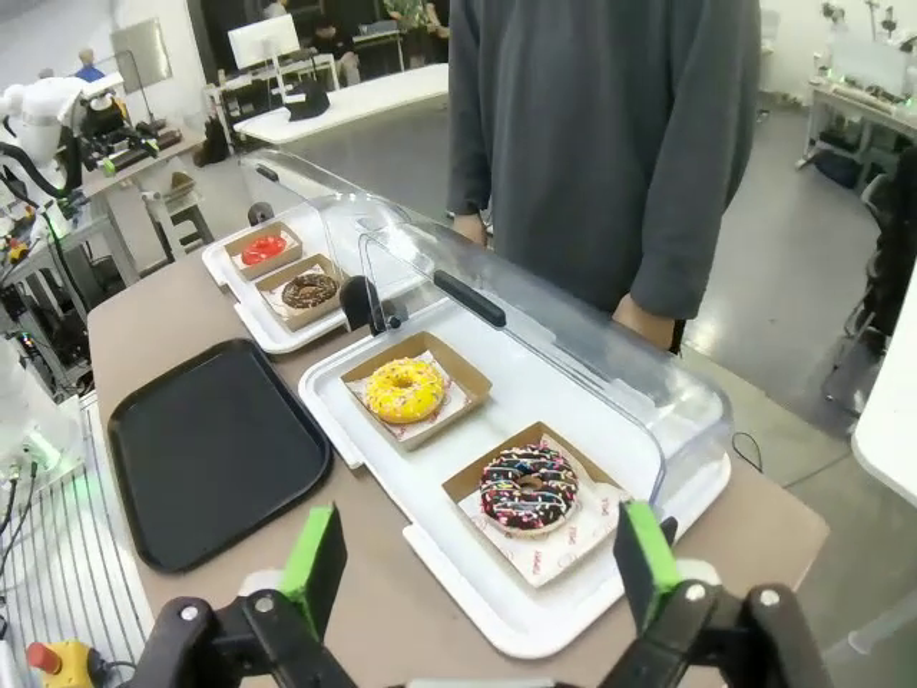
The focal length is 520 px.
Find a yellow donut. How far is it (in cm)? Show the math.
Location: (406, 390)
Opposite edges: (366, 391), (444, 391)
Size in the image = 444 - 366 = 78 px
Physical size ~ 9.1 cm
Depth = focal length * physical size / size in the image = 520 * 9.1 / 78 = 60.7 cm
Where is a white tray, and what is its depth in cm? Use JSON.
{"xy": [530, 624], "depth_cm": 39.5}
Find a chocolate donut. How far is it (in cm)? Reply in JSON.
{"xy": [307, 290], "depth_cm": 78.5}
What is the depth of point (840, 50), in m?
2.496
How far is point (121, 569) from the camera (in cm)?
61.6
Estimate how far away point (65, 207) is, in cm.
176.2
